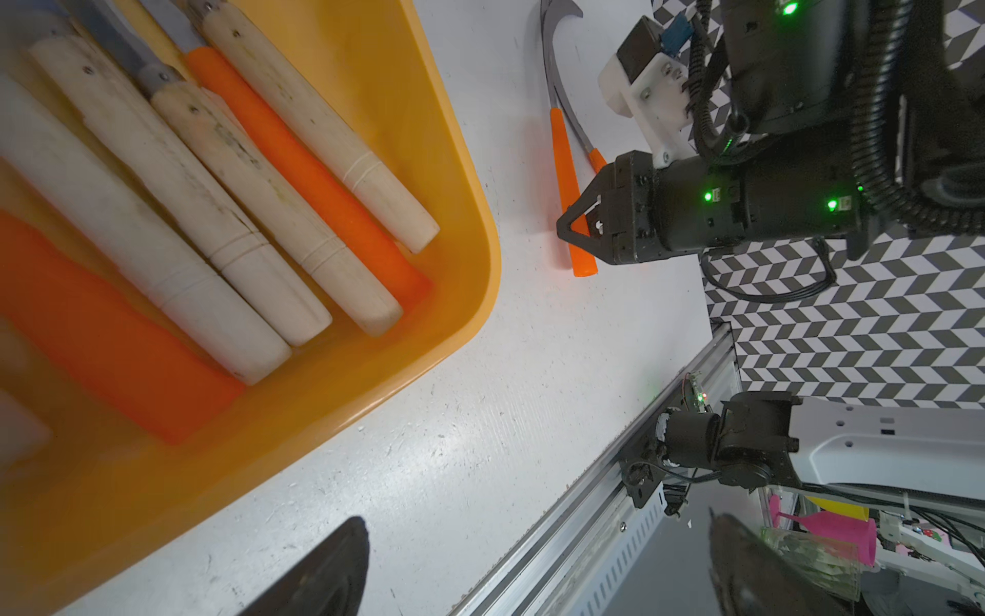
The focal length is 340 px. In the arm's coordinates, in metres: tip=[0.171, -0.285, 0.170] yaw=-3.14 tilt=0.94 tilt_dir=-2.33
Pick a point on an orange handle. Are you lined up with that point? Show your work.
Orange handle: pixel (302, 170)
Spot straight below the gripper: (340, 445)
Error right in the picture ≈ -0.037 m
Error up in the picture ≈ 0.132 m
Picture right, in the arm's axes = (cos(yaw), sin(yaw)) = (cos(-3.14), sin(-3.14)) = (-1.000, -0.002)
Picture up, in the arm's axes = (-sin(yaw), cos(yaw)) = (0.002, -1.000)
Move = error right * picture right + error up * picture up = -0.037 * (-1.000, -0.002) + 0.132 * (0.002, -1.000) = (0.037, -0.132) m
Target = tip + move = (0.171, -0.285) + (0.037, -0.132) = (0.208, -0.417) m
Length of the move = sqrt(0.037^2 + (-0.132)^2) = 0.137 m
Lined up (within 0.02 m)? 0.137 >= 0.02, so no
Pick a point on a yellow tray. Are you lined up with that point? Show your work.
Yellow tray: pixel (111, 493)
Spot straight below the gripper: (340, 445)
Error right in the picture ≈ -0.086 m
Error up in the picture ≈ -0.005 m
Picture right, in the arm's axes = (cos(yaw), sin(yaw)) = (cos(-3.14), sin(-3.14)) = (-1.000, -0.002)
Picture up, in the arm's axes = (-sin(yaw), cos(yaw)) = (0.002, -1.000)
Move = error right * picture right + error up * picture up = -0.086 * (-1.000, -0.002) + (-0.005) * (0.002, -1.000) = (0.086, 0.005) m
Target = tip + move = (0.171, -0.285) + (0.086, 0.005) = (0.257, -0.280) m
Length of the move = sqrt(0.086^2 + 0.005^2) = 0.086 m
Lined up (within 0.02 m)? 0.086 >= 0.02, so no
